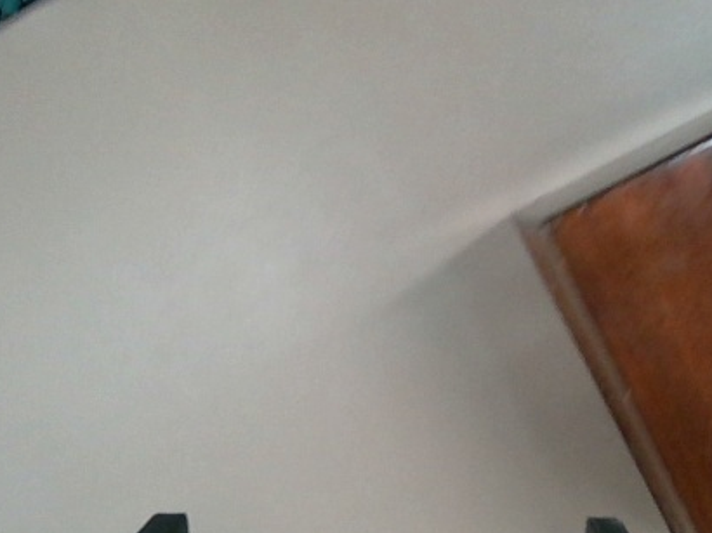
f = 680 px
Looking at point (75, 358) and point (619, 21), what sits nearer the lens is point (619, 21).
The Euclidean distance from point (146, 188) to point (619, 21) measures 17 inches.
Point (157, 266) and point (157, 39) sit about 8 inches from each other.
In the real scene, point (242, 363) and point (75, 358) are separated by 6 inches, point to point.
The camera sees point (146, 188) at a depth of 25 inches.
